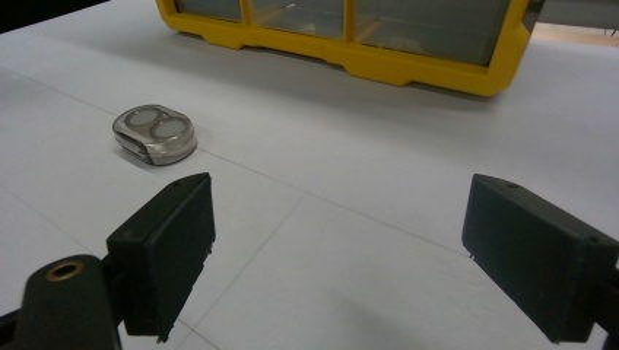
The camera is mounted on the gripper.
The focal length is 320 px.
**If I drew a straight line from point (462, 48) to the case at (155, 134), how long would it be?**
23.1 centimeters

